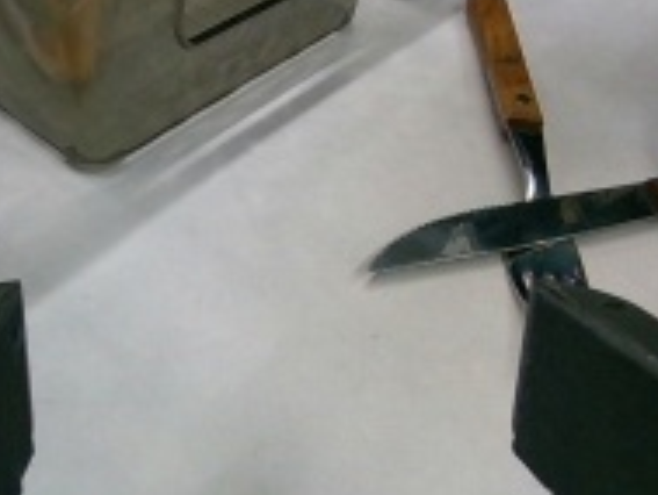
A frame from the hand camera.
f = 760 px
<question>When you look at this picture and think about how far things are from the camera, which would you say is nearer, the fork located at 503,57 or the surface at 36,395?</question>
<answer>The surface at 36,395</answer>
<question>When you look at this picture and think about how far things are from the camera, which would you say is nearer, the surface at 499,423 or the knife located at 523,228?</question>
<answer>The surface at 499,423</answer>
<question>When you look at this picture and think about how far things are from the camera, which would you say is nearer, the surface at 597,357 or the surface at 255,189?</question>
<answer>The surface at 597,357</answer>
